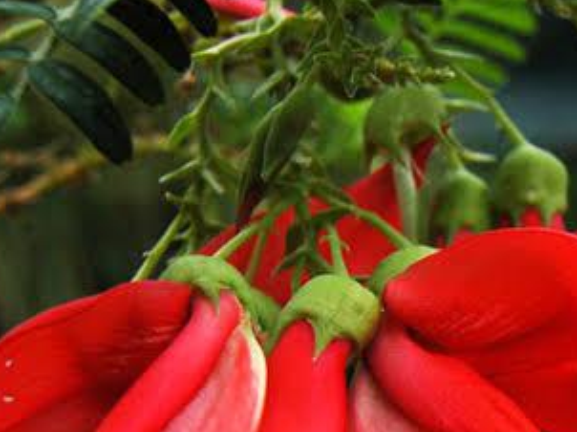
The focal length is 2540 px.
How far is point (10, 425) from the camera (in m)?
0.263
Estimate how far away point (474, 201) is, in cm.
31.3
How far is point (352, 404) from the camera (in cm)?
26.6
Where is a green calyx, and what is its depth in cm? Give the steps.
Location: (218, 283)
Endpoints: (170, 260), (276, 312)
Size in pixels = √((276 − 170)² + (312 − 260)²) = 118 px
Physical size ≈ 1.3 cm
Distance = focal length × physical size / size in pixels = 2540 × 1.3 / 118 = 28.0 cm
